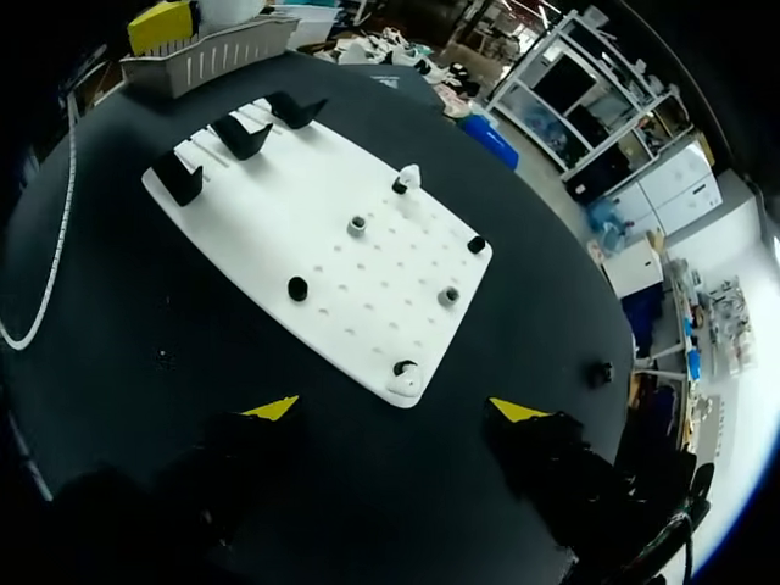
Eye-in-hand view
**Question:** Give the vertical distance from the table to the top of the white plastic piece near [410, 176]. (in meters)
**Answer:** about 0.042 meters

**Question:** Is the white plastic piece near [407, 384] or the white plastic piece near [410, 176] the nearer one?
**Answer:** the white plastic piece near [407, 384]

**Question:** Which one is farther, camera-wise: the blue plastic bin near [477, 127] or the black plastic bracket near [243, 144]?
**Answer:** the blue plastic bin

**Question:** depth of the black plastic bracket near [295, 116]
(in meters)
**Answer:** about 0.166 meters

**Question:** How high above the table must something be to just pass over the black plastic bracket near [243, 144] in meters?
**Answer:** about 0.039 meters

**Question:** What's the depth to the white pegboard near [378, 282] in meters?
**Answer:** about 0.168 meters

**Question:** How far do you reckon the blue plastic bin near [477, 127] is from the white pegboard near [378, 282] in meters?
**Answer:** about 1.217 meters

